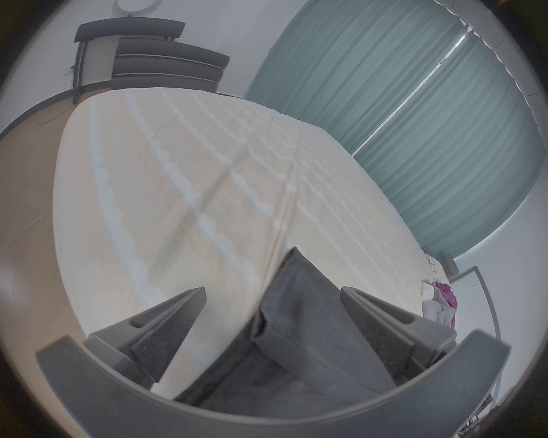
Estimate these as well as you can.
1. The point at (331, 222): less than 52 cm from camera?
Yep
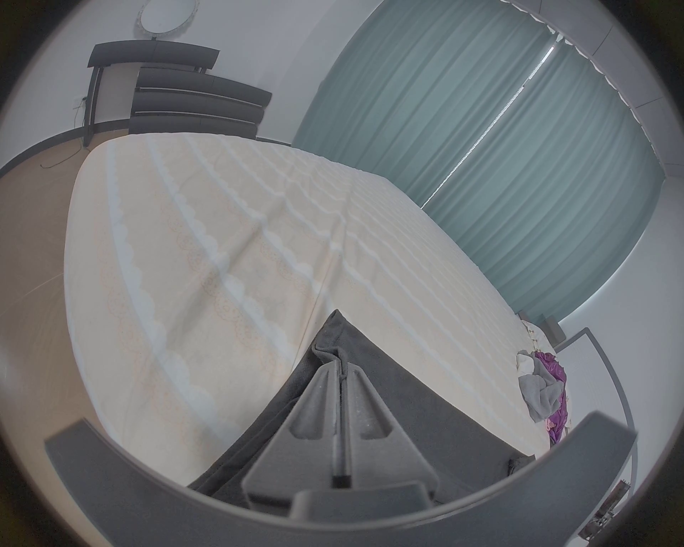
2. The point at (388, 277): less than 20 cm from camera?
Nope
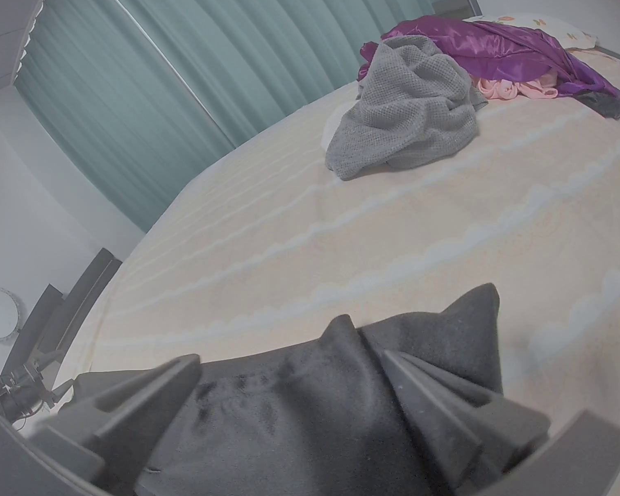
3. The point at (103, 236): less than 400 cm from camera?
Yep
